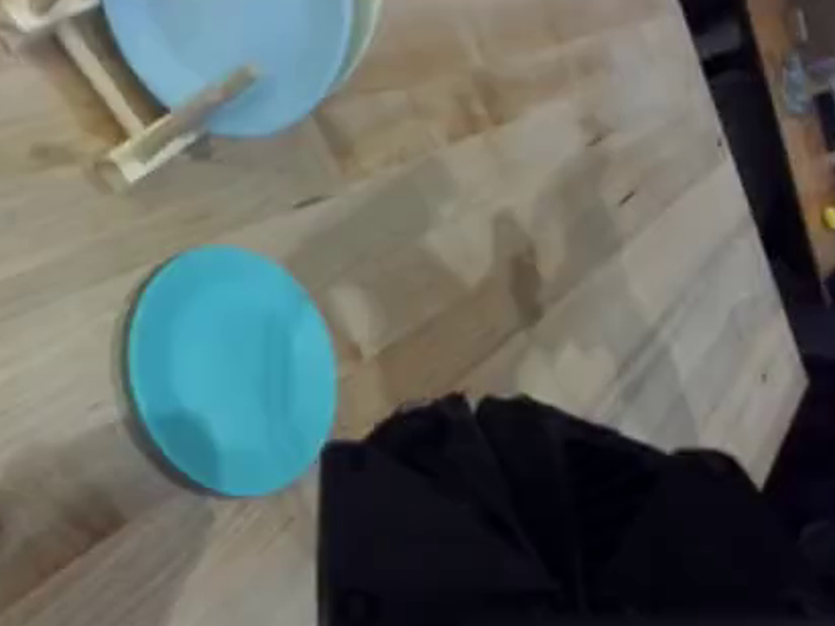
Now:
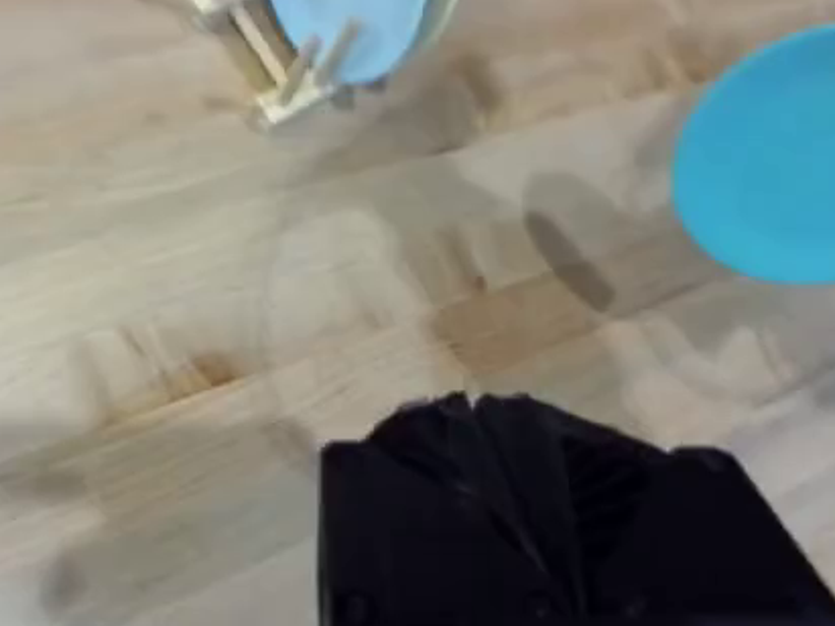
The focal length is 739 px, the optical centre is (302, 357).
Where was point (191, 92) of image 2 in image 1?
[13, 138]
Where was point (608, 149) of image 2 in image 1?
[442, 196]
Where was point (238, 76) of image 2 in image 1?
[71, 115]
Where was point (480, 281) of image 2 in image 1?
[356, 349]
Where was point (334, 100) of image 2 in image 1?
[191, 149]
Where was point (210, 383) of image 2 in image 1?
[91, 538]
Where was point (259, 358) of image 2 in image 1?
[142, 491]
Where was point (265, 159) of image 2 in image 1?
[118, 227]
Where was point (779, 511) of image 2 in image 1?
hidden
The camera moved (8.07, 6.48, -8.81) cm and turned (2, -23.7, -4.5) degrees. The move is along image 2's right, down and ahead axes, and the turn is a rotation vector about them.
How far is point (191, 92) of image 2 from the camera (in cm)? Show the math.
Same point in image 1: (13, 138)
Lens distortion: small
Without the rotation = (13, 138) rotated by (-2, 23.7, 4.5) degrees = (349, 170)
Parallax in x = 349 - 191 = 158 px
Pixels from centre = 349 - 302 = 47 px
Depth = (focal length · move right - pixels from centre · move ahead) / parallax = (739 · 8.07 - 47 · (-8.81)) / 158 = (5963.73 - (-414.07)) / 158 = 6377.8 / 158 = 40.4 cm
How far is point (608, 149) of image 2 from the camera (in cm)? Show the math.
Same point in image 1: (442, 196)
Lens distortion: small
Without the rotation = (442, 196) rotated by (-2, 23.7, 4.5) degrees = (820, 222)
Parallax in x = 820 - 608 = 212 px
Pixels from centre = 820 - 302 = 518 px
Depth = (focal length · move right - pixels from centre · move ahead) / parallax = (739 · 8.07 - 518 · (-8.81)) / 212 = (5963.73 - (-4563.58)) / 212 = 10527.31 / 212 = 49.7 cm
